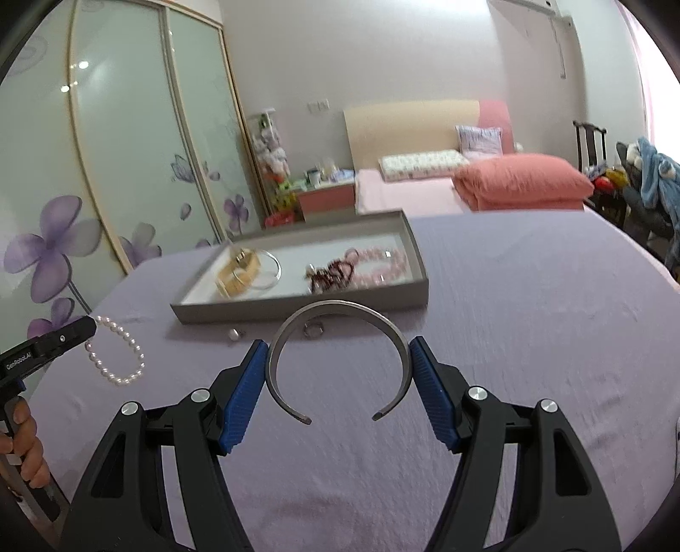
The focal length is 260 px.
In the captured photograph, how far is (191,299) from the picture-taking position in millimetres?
342

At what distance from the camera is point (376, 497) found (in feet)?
0.40

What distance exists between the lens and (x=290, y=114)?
190.2 cm

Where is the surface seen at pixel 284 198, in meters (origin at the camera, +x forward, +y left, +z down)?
(2.103, 0.464, -0.652)

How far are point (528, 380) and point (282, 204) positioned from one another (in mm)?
2191

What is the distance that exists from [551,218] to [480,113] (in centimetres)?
198.0

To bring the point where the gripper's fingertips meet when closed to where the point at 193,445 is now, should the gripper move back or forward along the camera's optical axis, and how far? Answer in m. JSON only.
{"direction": "back", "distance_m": 0.079}

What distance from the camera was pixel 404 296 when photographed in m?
0.25

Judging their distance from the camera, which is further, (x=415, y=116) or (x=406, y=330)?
(x=415, y=116)

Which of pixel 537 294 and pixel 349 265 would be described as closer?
pixel 537 294

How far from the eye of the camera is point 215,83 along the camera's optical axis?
148.3 cm

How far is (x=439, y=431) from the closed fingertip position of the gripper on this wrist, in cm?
6.9

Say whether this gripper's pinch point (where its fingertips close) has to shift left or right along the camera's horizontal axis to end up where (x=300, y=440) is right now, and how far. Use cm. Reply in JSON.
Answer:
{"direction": "left", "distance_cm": 3.0}

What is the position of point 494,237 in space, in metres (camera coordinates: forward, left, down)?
(0.351, -0.239, -0.059)

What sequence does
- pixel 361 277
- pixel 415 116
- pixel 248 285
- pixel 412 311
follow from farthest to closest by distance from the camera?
pixel 415 116
pixel 248 285
pixel 361 277
pixel 412 311

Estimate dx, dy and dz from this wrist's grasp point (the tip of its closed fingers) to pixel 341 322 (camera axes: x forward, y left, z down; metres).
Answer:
(0.142, -0.001, 0.012)

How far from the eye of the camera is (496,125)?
1.69m

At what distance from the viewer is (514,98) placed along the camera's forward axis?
156.1 centimetres

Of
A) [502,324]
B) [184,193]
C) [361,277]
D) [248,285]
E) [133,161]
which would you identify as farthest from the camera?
[184,193]

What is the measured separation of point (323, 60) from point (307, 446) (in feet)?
7.88

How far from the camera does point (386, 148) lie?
1955 mm

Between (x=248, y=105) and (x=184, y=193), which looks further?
(x=248, y=105)

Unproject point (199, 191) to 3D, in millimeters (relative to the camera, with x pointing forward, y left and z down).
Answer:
(1422, 879, -529)

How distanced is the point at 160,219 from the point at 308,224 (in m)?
1.10

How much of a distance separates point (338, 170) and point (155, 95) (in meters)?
1.57

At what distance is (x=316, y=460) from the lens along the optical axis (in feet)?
0.50
